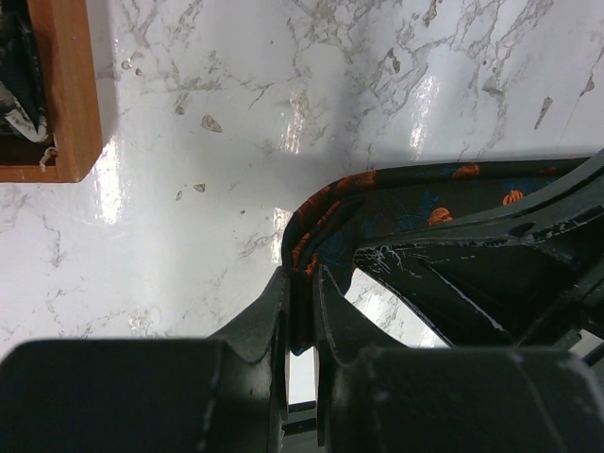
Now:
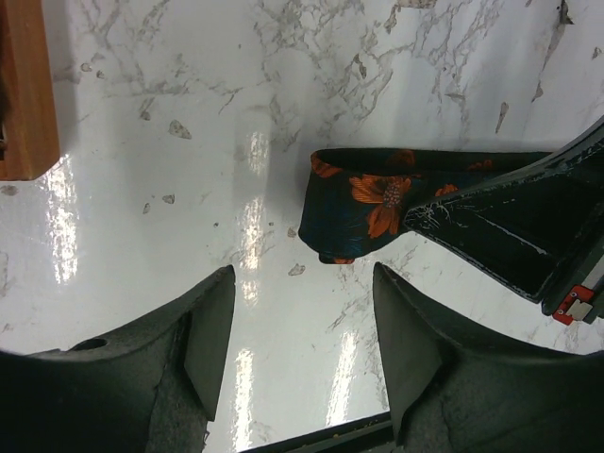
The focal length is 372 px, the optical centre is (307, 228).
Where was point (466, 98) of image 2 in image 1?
[505, 93]
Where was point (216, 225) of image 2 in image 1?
[243, 212]
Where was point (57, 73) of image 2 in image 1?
[100, 71]
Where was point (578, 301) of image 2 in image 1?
moved
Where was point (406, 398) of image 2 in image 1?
on the gripper
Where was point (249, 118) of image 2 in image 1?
[278, 113]
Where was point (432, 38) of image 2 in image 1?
[474, 30]
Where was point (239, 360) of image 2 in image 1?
hidden
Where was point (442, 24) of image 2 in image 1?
[486, 14]
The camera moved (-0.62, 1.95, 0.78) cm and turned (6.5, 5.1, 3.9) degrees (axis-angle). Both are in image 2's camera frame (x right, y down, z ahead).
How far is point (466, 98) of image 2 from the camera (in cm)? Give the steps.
In image 1: (505, 93)
Lens distortion: small
Corrected for the turn = (505, 93) rotated by (-6.5, -5.1, -3.9) degrees = (451, 132)
Shift in y = 132 - 98 = 34 px
Pixels from centre = 132 - 228 = -96 px
Depth = (focal length * move down - pixels from centre * move ahead) / shift = (372 * 1.95 - (-96) * 0.78) / 34 = (725.4 - (-74.88)) / 34 = 800.28 / 34 = 23.5 cm
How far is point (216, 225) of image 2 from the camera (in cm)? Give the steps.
In image 1: (243, 212)
Lens distortion: small
Corrected for the turn = (243, 212) rotated by (-6.5, -5.1, -3.9) degrees = (209, 260)
Shift in y = 260 - 225 = 35 px
Pixels from centre = 260 - 228 = 32 px
Depth = (focal length * move down - pixels from centre * move ahead) / shift = (372 * 1.95 - 32 * 0.78) / 35 = (725.4 - 24.96) / 35 = 700.44 / 35 = 20.0 cm
